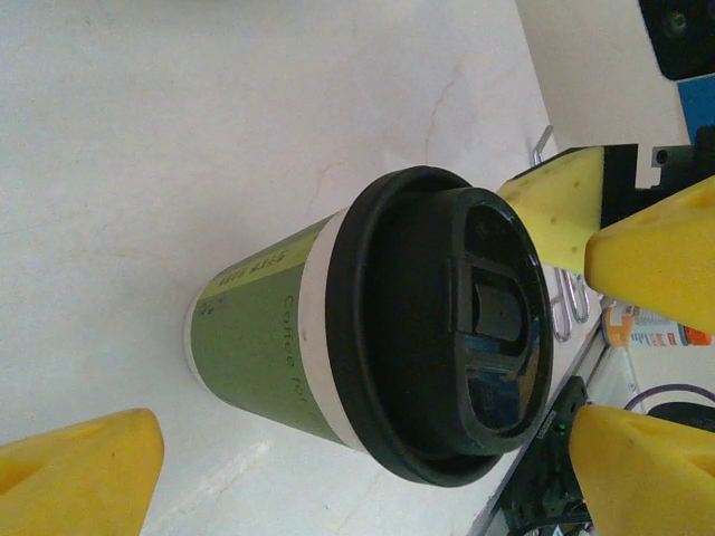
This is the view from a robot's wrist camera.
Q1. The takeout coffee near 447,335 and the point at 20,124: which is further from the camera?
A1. point at 20,124

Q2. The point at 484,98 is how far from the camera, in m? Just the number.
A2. 0.423

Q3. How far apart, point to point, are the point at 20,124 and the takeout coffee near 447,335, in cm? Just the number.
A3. 16.5

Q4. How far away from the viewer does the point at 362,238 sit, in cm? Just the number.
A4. 10.2

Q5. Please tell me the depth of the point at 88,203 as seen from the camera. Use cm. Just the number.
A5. 16.6

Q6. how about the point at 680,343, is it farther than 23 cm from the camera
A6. yep

